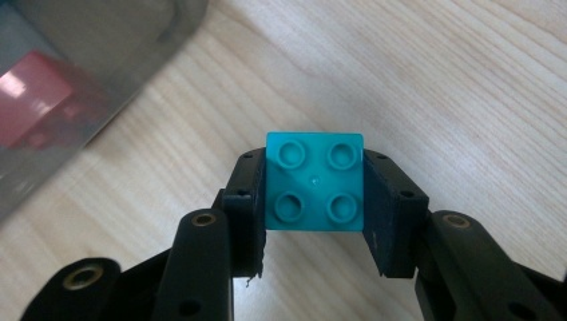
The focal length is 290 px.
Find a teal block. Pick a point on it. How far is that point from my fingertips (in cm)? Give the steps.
Where the fingertips would meet: at (306, 177), depth ≈ 11.2 cm
Teal block: at (313, 163), depth ≈ 9.6 cm
Forward = object depth − fingertip depth = 9.6 − 11.2 = -1.6 cm
Right of the fingertips ≈ 0.1 cm
Down from the fingertips ≈ -0.5 cm
Straight-line distance = √(forward² + right² + down²) = √((-1.6)² + 0.1² + (-0.5)²) = 1.7 cm
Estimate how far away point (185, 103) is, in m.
0.136
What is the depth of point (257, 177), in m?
0.083
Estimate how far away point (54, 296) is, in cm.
5.1
